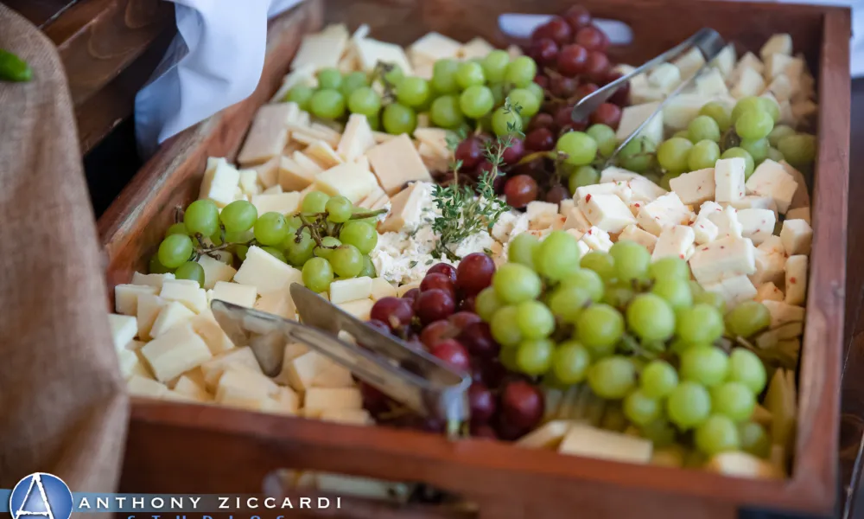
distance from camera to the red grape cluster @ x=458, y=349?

Depth: 55.1 cm.

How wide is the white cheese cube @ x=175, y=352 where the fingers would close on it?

Something like 2.2 cm.

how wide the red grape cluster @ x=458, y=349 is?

It measures about 8.9 cm.

